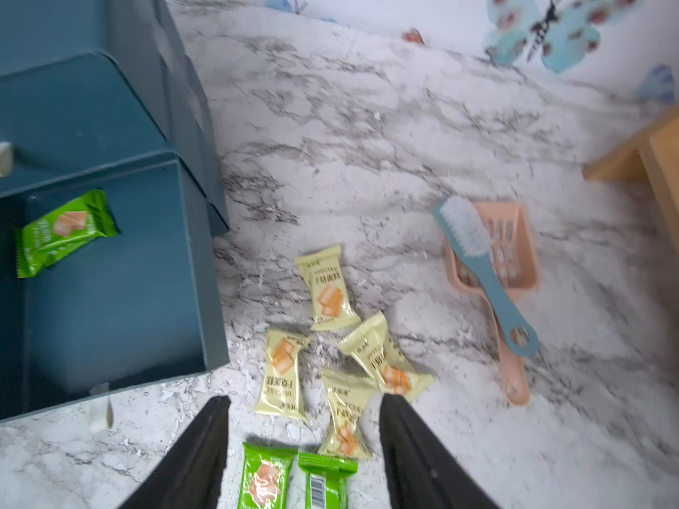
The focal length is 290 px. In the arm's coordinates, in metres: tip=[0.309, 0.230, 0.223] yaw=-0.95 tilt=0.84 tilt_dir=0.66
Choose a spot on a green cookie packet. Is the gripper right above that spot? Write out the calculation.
Green cookie packet: at (268, 462)
Spot straight below the gripper: (308, 387)
Error right in the picture ≈ -0.037 m
Error up in the picture ≈ -0.060 m
Picture right, in the arm's axes = (cos(yaw), sin(yaw)) = (cos(-0.95), sin(-0.95)) = (0.582, -0.813)
Picture up, in the arm's axes = (-sin(yaw), cos(yaw)) = (0.813, 0.582)
Move = error right × picture right + error up × picture up = -0.037 × (0.582, -0.813) + (-0.060) × (0.813, 0.582) = (-0.070, -0.005) m
Target = tip + move = (0.309, 0.230) + (-0.070, -0.005) = (0.239, 0.225) m
Length of the move = √((-0.070)² + (-0.005)²) = 0.070 m
Lined up (within 0.02 m)? 0.070 ≥ 0.02, so no
